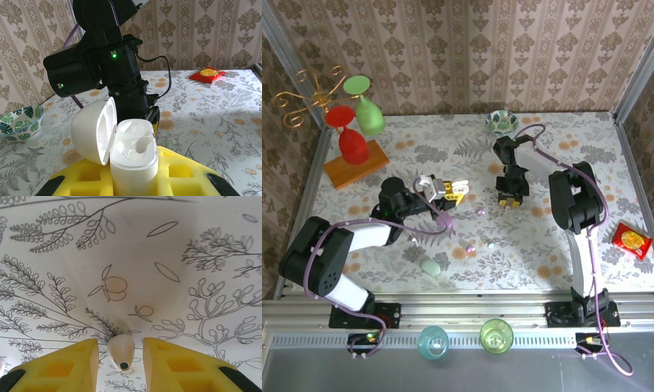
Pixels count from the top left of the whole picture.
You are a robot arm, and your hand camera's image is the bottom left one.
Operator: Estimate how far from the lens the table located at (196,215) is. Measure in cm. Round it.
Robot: 6 centimetres
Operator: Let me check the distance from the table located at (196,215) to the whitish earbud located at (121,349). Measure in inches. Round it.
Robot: 3 inches
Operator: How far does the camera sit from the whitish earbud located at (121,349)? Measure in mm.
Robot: 93 millimetres
